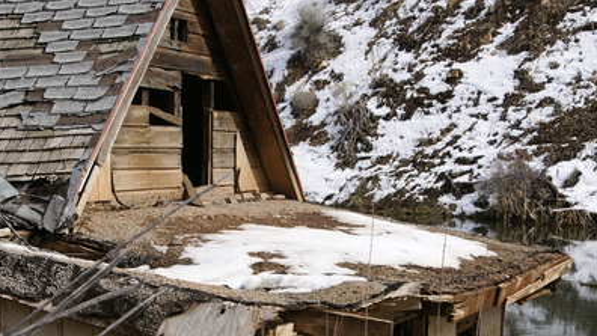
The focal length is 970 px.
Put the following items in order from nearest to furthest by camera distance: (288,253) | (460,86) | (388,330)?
(388,330), (288,253), (460,86)

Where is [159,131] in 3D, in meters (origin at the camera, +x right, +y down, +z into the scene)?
(-1.33, -0.34, 9.32)

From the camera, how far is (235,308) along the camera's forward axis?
230 inches

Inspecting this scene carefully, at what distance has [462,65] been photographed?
2827 cm

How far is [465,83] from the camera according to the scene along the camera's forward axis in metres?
27.5

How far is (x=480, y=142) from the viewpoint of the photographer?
2483cm

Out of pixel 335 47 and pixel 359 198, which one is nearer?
pixel 359 198

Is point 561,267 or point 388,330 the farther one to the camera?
point 561,267

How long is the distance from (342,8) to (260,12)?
2.83 meters

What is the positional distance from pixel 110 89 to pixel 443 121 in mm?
19040

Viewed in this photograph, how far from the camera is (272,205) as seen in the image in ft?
34.8

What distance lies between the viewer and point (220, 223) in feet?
29.3

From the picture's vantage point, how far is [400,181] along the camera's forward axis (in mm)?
24157

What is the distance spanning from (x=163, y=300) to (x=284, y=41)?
2652cm

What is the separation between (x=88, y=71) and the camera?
27.5ft

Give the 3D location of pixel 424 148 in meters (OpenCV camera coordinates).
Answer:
(3.30, -0.51, 25.38)

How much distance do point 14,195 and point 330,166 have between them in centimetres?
1843

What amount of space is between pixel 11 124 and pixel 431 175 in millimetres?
16943

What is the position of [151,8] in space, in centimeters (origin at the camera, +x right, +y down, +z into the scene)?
(-131, -143, 877)

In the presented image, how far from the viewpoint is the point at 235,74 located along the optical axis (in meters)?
10.4

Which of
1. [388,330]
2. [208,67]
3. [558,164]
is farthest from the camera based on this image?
[558,164]

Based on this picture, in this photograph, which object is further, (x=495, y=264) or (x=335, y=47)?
(x=335, y=47)

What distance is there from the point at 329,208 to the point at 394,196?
12.4m
